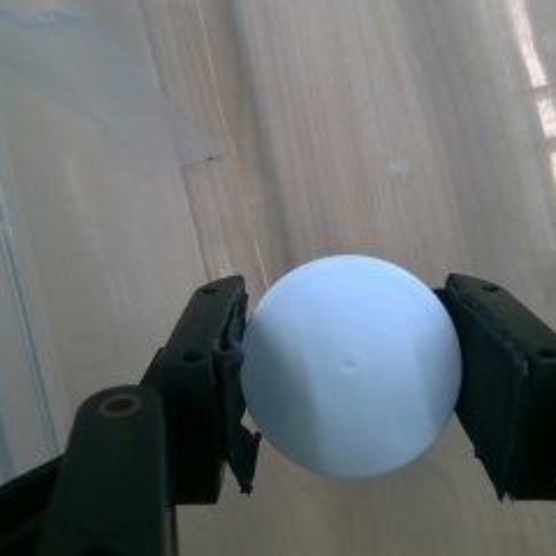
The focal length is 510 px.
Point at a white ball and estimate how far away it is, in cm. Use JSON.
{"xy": [348, 341], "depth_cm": 8.0}
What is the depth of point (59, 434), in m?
0.175
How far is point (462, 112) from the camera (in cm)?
15.6
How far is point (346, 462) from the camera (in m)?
0.078
